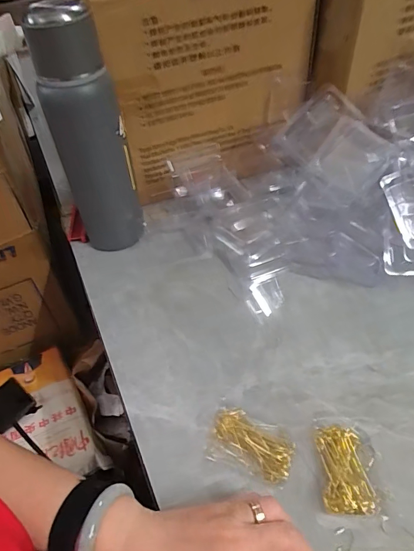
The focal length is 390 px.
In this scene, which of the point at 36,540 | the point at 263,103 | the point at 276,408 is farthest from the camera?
the point at 263,103

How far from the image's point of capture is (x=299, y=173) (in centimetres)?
60.7

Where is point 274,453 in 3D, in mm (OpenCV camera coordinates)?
(58, 155, 335)

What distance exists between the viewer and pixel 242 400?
381 mm

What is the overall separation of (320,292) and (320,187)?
0.581 feet

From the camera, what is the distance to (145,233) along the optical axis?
1.822ft

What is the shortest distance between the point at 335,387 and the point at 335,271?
0.151m

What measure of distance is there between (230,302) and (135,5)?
1.123 feet

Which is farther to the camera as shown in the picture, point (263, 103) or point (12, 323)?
point (12, 323)

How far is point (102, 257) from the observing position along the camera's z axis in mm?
541

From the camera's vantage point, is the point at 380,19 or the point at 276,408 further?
the point at 380,19

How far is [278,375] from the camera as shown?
0.401 meters

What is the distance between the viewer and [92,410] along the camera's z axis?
2.228ft

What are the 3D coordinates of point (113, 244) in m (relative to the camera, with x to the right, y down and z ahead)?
(-0.135, -0.044, 0.562)

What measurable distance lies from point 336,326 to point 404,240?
136mm

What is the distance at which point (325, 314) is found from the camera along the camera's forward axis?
1.475 ft

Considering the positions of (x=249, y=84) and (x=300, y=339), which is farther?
(x=249, y=84)

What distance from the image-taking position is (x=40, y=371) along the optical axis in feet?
2.399

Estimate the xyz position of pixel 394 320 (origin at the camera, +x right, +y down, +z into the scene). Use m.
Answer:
(0.206, 0.050, 0.439)

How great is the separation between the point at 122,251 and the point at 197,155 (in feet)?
0.605

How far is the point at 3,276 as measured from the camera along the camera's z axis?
2.072 ft

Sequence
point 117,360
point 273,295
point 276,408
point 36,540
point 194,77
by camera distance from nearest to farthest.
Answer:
point 36,540 < point 276,408 < point 117,360 < point 273,295 < point 194,77

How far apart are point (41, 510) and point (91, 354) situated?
0.474 metres
